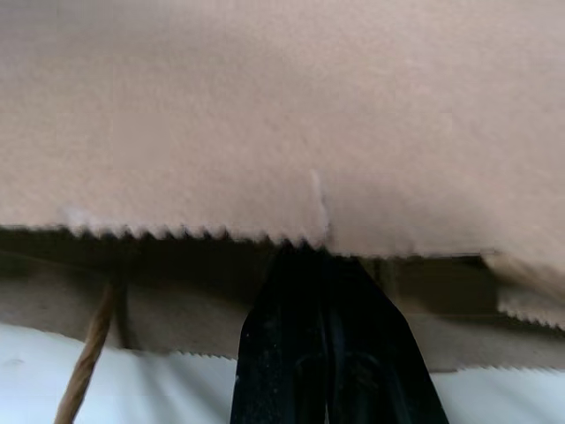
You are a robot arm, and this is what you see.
Operator: What's the distance to point (434, 321) from the camera position?
Robot: approximately 96 millimetres
Operator: What's the range from the camera to point (203, 337)?
Robot: approximately 100 millimetres
Operator: Work out how much farther point (146, 327) lies from the camera than point (333, 219) does.
Robot: approximately 39 millimetres
Operator: which one closer to camera, point (155, 316) or point (325, 329)?
Robot: point (325, 329)
Operator: depth of point (333, 401)
Robot: approximately 64 millimetres
